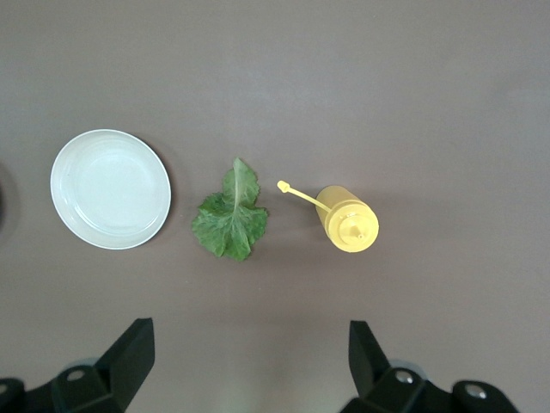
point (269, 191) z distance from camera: 56.4 cm.
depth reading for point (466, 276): 58.8 cm.
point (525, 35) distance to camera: 51.0 cm.
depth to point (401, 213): 56.7 cm.
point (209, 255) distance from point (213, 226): 6.0 cm.
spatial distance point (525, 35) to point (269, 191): 46.6 cm.
